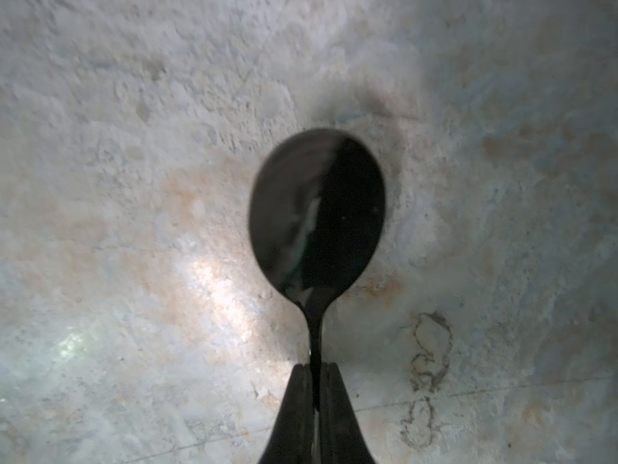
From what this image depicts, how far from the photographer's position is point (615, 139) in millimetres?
84

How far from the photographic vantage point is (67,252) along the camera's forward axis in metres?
0.092

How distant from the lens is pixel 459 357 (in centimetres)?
10.1

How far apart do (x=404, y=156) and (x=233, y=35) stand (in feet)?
0.205

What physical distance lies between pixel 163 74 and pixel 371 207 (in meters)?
0.075

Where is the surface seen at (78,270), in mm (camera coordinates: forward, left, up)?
(94, 83, -13)

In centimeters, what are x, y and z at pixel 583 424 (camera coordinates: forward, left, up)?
(10.8, -11.4, -7.5)

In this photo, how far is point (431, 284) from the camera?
0.095 meters

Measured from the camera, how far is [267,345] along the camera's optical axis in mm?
101

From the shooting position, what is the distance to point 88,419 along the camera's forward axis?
10.9 centimetres

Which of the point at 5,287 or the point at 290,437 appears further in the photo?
the point at 5,287

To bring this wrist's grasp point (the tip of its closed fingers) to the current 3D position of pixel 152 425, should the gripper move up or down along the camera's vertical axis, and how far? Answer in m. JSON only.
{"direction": "down", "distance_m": 0.026}

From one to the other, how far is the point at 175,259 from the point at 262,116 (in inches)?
2.17

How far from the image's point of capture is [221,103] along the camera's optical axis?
8.1cm

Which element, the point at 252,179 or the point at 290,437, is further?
the point at 252,179

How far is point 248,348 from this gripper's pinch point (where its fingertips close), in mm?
26

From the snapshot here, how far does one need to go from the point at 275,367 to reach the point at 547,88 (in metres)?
0.128

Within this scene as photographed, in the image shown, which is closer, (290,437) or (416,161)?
(290,437)

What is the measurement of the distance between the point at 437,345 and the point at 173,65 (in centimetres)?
12.8

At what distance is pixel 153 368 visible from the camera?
0.104 metres

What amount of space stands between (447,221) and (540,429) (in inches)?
3.76

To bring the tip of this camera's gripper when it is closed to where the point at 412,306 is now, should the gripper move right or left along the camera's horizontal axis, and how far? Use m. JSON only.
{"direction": "right", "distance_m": 0.038}

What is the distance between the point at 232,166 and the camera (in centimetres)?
8.6

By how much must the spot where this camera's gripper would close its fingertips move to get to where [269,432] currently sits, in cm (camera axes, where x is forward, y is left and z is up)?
(1.4, 1.7, -2.8)

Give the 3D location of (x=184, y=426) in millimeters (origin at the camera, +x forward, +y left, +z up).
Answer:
(109, 52, -76)
